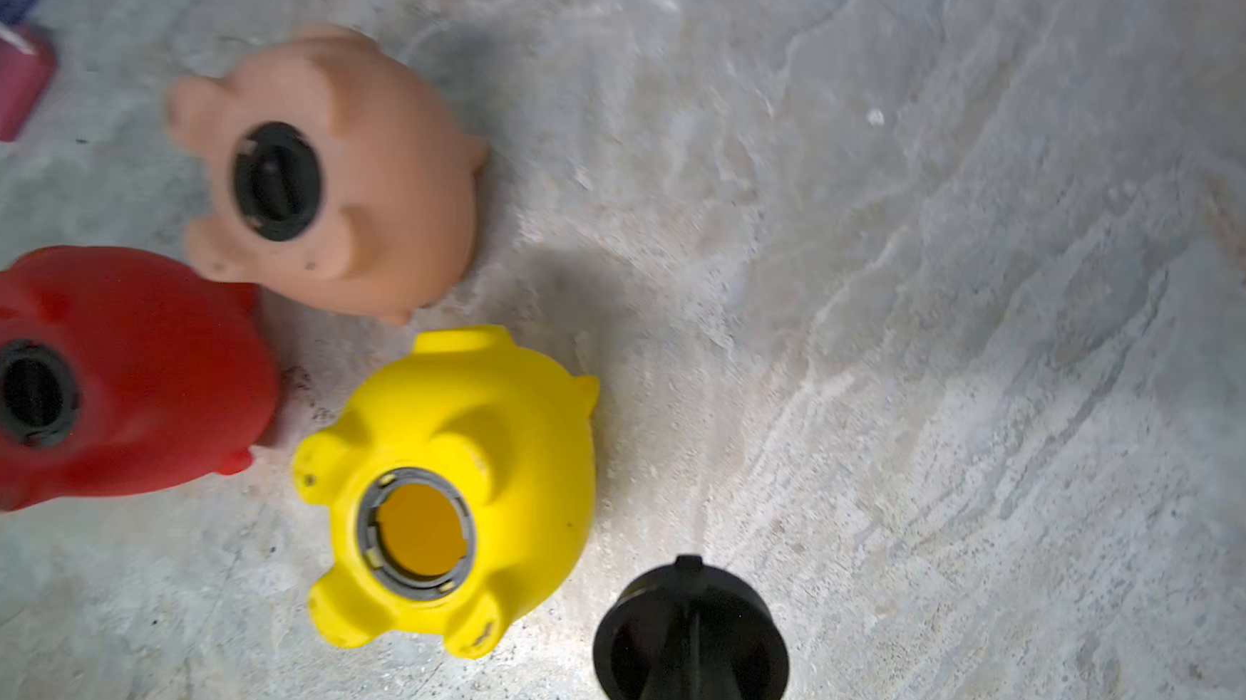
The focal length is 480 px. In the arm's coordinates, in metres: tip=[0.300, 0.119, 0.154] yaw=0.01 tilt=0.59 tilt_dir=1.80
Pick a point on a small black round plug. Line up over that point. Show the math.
Small black round plug: at (621, 656)
Spot straight below the gripper: (725, 515)
Offset right in the image: about -0.012 m
Offset up in the image: about -0.002 m
Image right, in the arm's axes = (cos(yaw), sin(yaw)) = (cos(0.01), sin(0.01)) = (1.000, 0.010)
Image up, in the arm's axes = (-sin(yaw), cos(yaw)) = (-0.010, 1.000)
Move = offset right * image right + offset up * image up = -0.012 * (1.000, 0.010) + (-0.002) * (-0.010, 1.000) = (-0.012, -0.002) m
Target = tip + move = (0.300, 0.119) + (-0.012, -0.002) = (0.288, 0.117) m
Distance to move = sqrt((-0.012)^2 + (-0.002)^2) = 0.012 m
Lined up already (within 0.02 m)? 0.012 < 0.02, so yes
